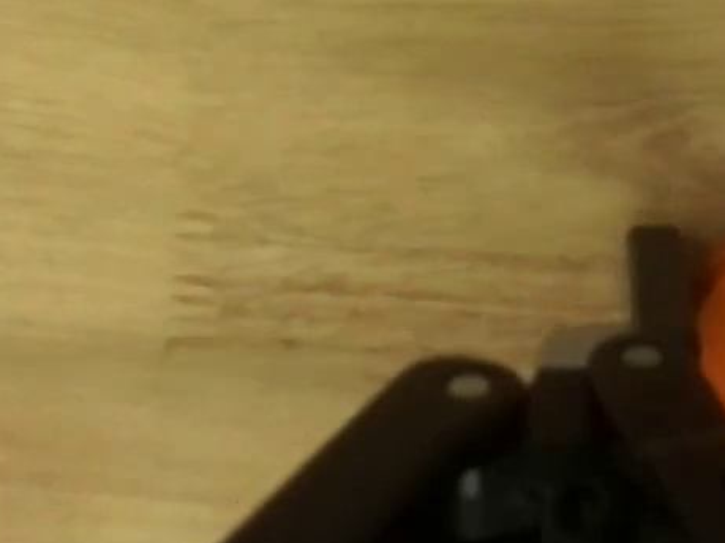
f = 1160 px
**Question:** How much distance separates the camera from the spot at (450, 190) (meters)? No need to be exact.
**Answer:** About 0.17 m

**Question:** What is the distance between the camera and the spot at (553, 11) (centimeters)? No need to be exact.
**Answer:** About 16 cm

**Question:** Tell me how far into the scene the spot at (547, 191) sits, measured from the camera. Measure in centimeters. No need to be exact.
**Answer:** About 17 cm

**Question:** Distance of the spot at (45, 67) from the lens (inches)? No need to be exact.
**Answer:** About 7 in

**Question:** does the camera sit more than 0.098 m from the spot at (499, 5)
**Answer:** Yes

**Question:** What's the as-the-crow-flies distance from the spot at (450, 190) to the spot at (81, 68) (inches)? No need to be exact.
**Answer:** About 2 in

